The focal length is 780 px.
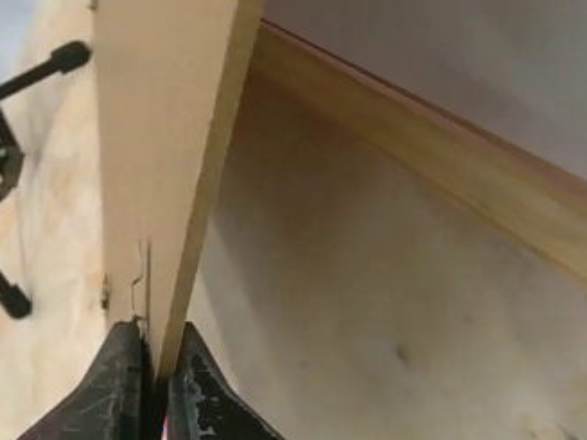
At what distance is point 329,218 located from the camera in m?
0.259

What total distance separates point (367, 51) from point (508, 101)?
2.35 inches

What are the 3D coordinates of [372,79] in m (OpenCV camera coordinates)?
(0.024, -0.044, 0.252)

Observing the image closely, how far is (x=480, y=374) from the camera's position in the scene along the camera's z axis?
205 mm

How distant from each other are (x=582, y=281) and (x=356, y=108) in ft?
0.315

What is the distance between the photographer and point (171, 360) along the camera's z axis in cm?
11.7

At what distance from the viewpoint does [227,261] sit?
0.991 feet

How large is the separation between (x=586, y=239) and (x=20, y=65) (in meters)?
0.466

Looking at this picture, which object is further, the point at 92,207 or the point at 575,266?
the point at 92,207

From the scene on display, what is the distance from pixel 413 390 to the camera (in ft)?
0.725

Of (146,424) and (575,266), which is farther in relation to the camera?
(575,266)

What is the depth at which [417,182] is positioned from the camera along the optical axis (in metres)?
0.231

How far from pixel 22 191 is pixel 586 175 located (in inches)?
15.96

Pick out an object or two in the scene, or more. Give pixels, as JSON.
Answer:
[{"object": "brown backing board", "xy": [175, 15]}]

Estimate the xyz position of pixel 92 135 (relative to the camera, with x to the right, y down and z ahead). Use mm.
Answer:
(-113, -47, 424)

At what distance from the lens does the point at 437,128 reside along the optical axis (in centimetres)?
22.8

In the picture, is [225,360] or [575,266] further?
[225,360]

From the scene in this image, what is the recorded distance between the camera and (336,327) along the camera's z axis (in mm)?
248
